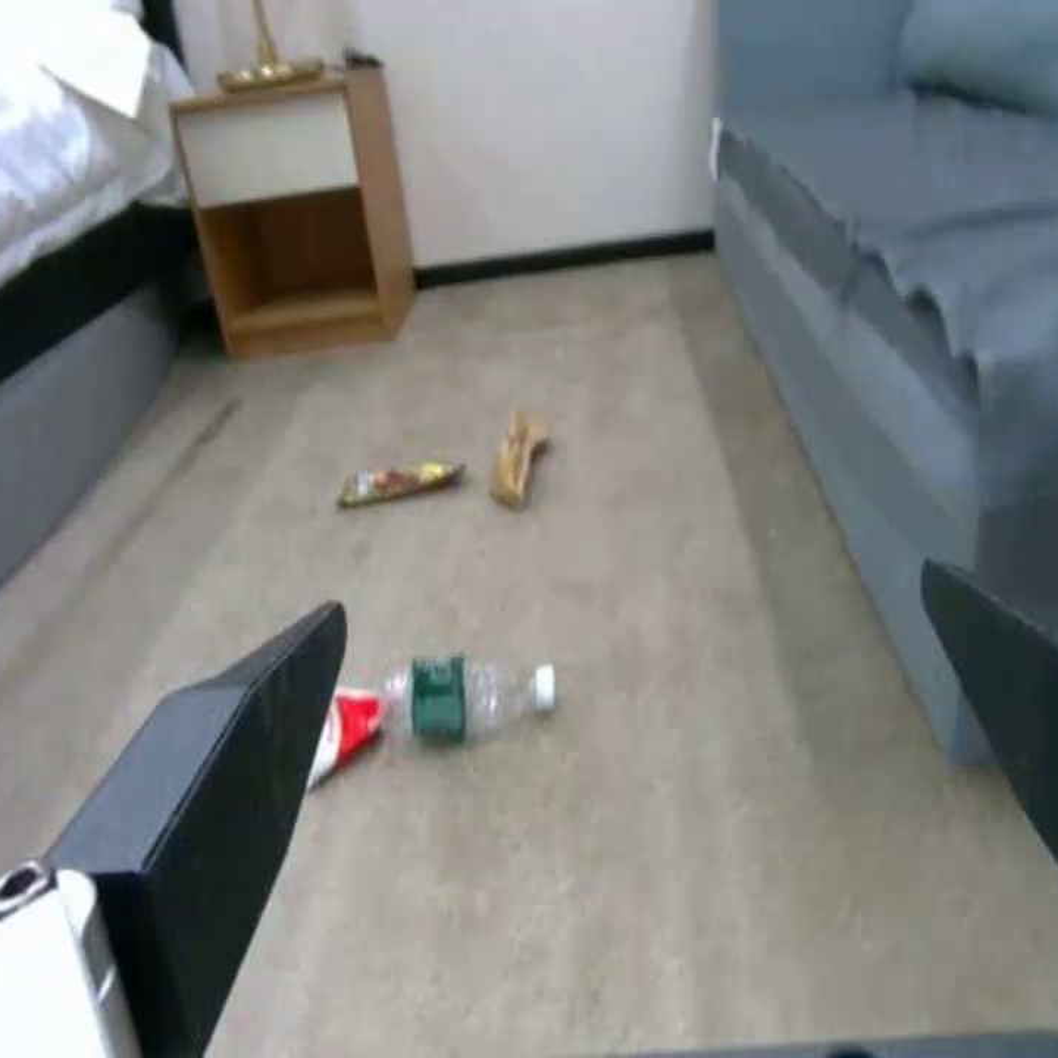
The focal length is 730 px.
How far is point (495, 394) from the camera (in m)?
1.415
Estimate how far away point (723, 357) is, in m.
1.421
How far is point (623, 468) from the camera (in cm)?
114.2
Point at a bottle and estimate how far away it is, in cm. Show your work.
Location: (444, 700)
Edge pixels: (384, 698), (554, 698)
Size in the image = 554 - 384 = 170 px
Real size ~ 17.5 cm
Distance from the camera = focal length * real size / size in the image = 730 * 17.5 / 170 = 75.1 cm
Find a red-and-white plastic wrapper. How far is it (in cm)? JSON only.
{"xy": [356, 710], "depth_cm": 75.1}
